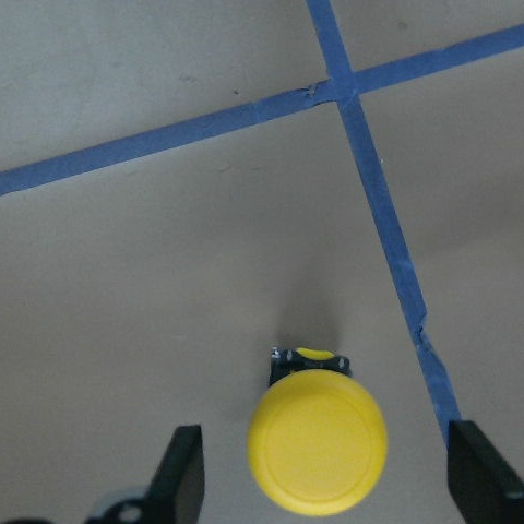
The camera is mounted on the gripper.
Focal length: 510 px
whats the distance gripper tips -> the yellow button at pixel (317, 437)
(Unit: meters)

Approx. 0.003 meters

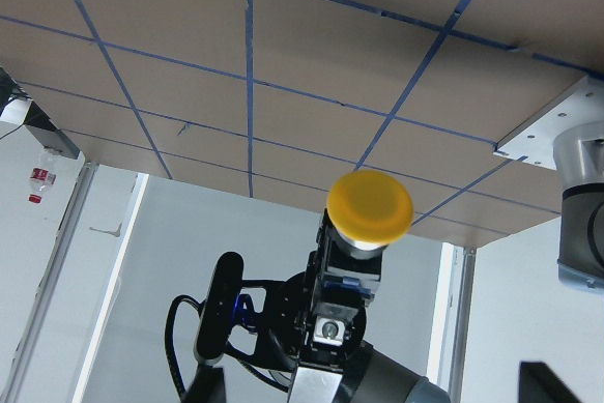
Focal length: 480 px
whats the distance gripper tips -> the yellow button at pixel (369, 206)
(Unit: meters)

Approx. 0.163 meters

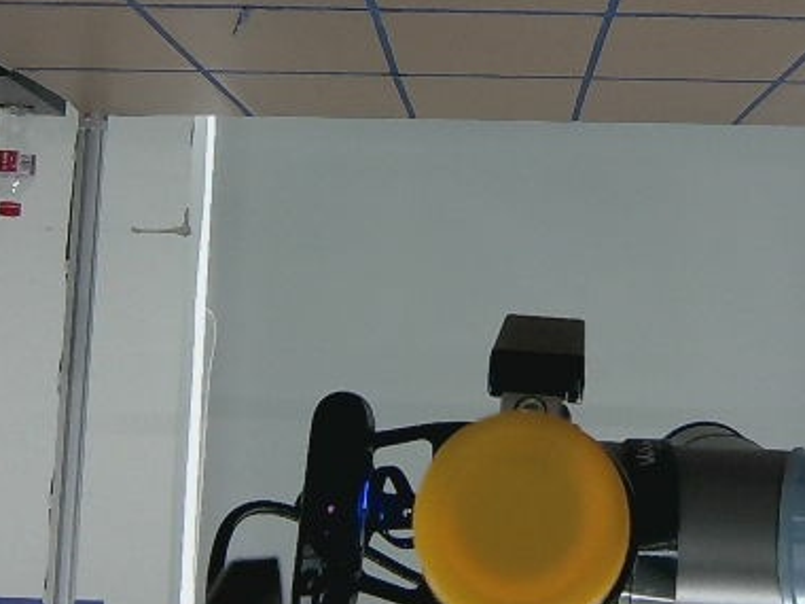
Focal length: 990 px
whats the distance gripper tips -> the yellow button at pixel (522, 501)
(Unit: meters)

Approx. 0.120 meters

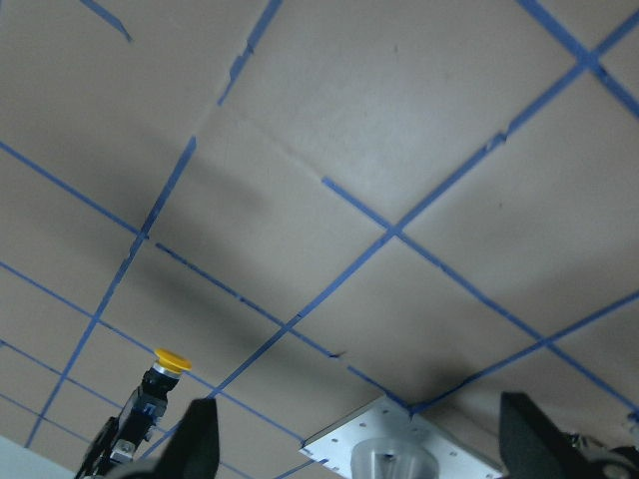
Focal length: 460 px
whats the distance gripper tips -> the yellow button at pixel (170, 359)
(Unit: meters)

Approx. 0.425 meters

